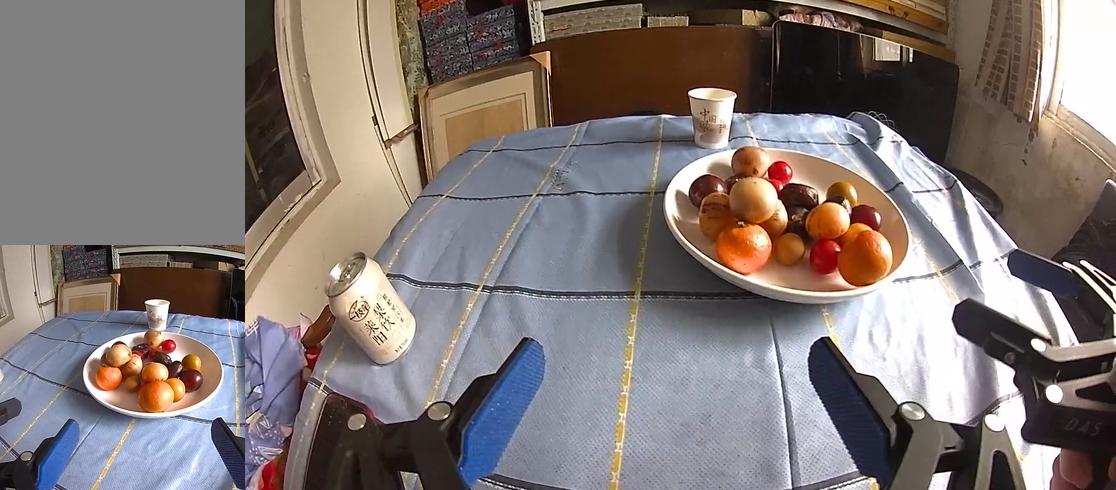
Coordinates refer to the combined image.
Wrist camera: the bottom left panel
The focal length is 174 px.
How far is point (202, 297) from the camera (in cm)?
114.2
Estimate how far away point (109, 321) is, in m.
0.589
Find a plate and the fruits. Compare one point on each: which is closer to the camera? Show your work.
Plate: pixel (212, 360), depth ≈ 32.4 cm
Fruits: pixel (153, 372), depth ≈ 26.0 cm
Compare the depths: 26.0 < 32.4
Closer: fruits
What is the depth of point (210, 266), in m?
1.067
